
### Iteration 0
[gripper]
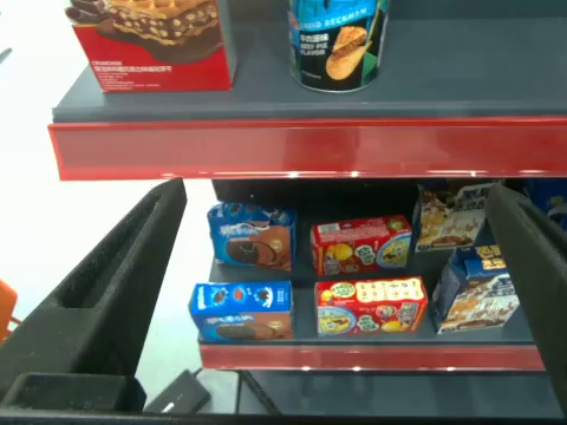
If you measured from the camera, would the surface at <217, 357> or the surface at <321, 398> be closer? the surface at <217, 357>
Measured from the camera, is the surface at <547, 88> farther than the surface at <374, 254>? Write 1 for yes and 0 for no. 0
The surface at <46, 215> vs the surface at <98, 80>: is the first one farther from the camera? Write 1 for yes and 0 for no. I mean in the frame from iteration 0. 1
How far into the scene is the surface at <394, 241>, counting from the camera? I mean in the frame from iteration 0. 60.0 cm

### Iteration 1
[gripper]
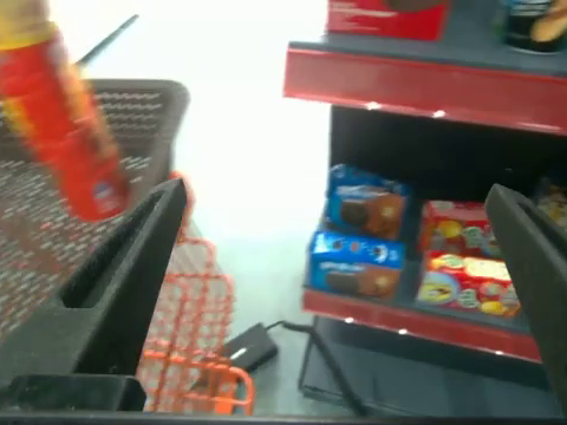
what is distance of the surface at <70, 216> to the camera 37.9 cm
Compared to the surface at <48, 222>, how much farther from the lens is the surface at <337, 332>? 64.3 cm
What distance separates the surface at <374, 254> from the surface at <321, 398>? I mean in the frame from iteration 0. 48.0 cm
